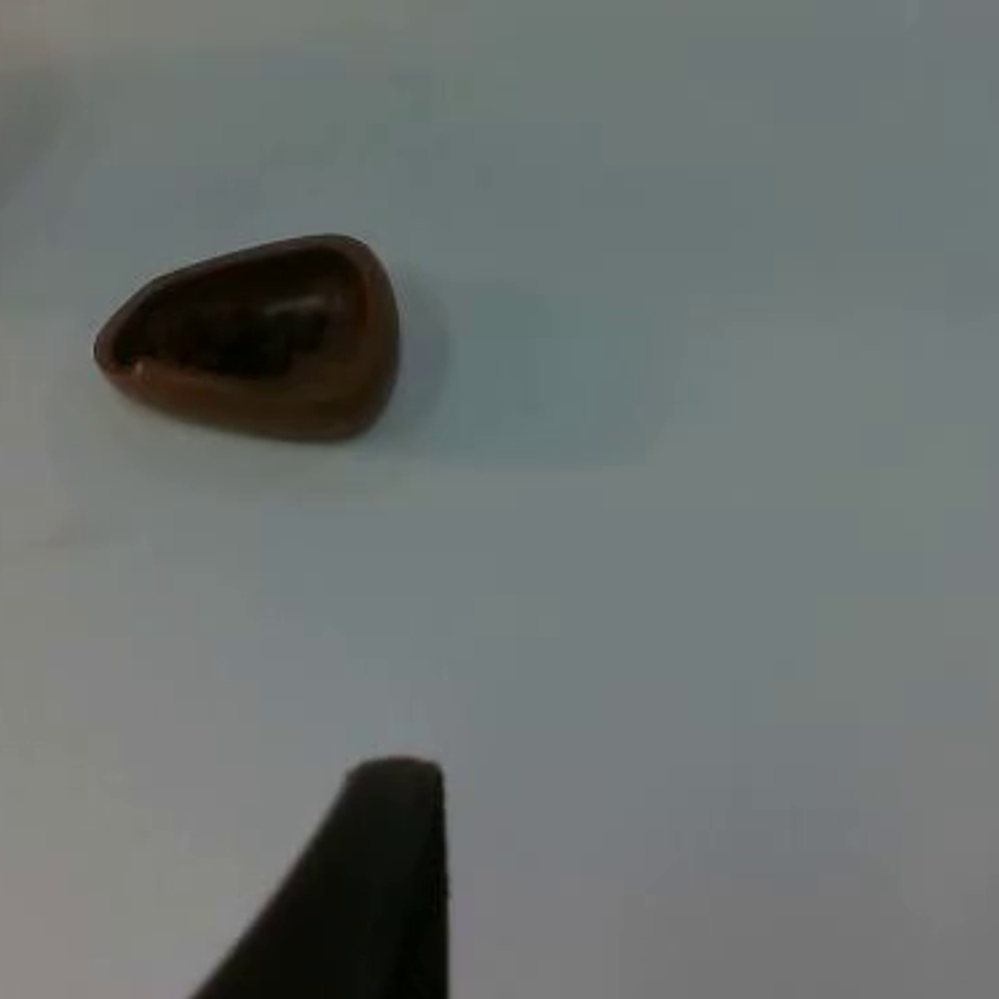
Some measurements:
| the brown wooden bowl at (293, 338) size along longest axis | 9.4 cm |
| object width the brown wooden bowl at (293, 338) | 5.9 cm |
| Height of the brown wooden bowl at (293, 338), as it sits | 3.6 cm |
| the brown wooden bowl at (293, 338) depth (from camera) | 50.9 cm |
